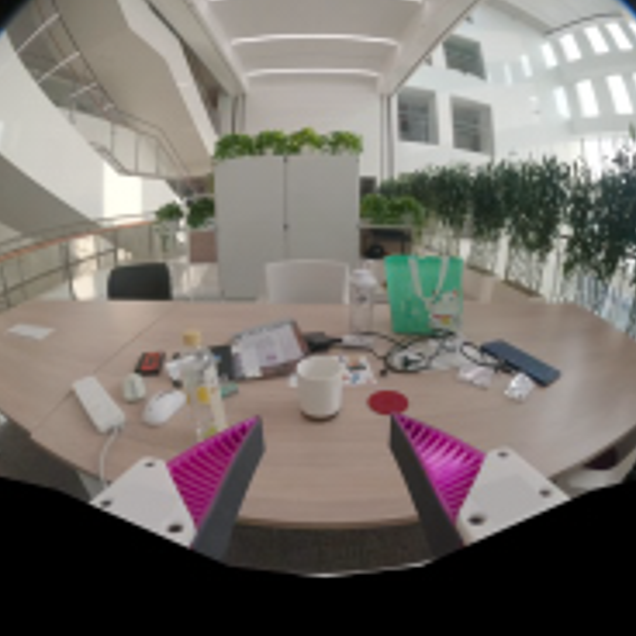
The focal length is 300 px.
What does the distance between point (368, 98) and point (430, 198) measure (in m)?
4.649

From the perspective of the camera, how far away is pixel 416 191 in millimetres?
4914

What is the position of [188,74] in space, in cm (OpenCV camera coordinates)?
(-296.2, -535.8, 454.3)

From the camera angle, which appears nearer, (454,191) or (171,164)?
(454,191)

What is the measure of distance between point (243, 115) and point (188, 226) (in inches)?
236.19

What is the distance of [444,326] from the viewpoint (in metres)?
0.928

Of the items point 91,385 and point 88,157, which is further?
point 88,157

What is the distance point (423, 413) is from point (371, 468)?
19.4 cm

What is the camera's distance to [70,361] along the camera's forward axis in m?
0.722

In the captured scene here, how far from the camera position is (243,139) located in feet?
9.481

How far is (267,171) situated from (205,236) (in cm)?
101.8

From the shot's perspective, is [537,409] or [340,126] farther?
[340,126]

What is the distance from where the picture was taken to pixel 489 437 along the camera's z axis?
0.492 m

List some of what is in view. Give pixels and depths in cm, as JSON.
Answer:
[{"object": "white cabinet", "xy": [285, 222], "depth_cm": 313.9}, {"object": "long wooden table", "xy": [285, 454], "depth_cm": 49.3}, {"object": "green container", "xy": [426, 288], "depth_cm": 91.3}, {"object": "white cup", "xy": [323, 388], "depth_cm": 54.9}, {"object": "chair", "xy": [139, 281], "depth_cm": 165.8}]

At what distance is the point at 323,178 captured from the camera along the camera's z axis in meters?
2.966

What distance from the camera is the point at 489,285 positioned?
3.301 metres

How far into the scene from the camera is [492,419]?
53.7cm

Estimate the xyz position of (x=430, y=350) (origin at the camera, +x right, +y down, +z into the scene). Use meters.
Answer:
(0.327, 0.098, 0.840)
